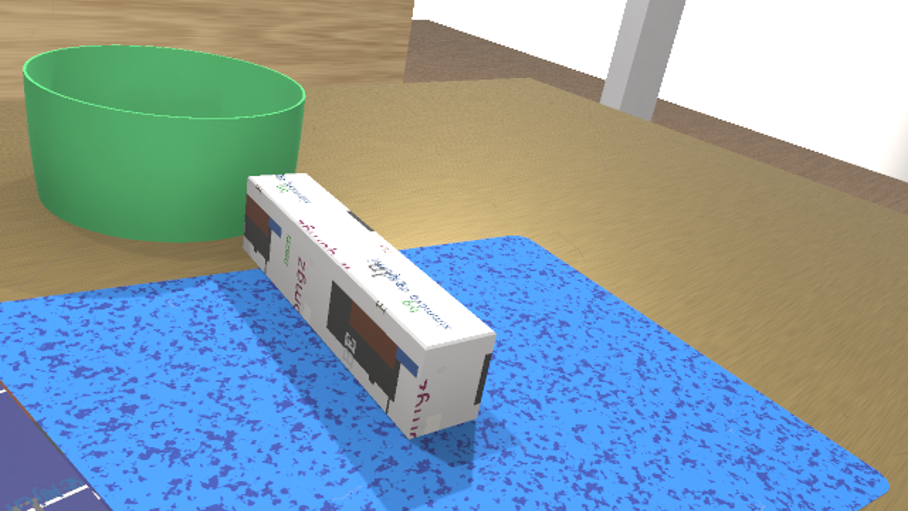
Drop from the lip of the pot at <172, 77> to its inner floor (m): 0.056
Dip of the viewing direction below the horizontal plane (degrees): 25
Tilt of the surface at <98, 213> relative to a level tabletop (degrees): 85
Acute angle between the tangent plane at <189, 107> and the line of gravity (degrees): 3
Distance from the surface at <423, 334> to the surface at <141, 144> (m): 0.157
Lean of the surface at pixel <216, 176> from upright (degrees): 3
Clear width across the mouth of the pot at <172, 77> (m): 0.122
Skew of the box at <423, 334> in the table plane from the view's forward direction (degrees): 40
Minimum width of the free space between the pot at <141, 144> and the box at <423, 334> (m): 0.010
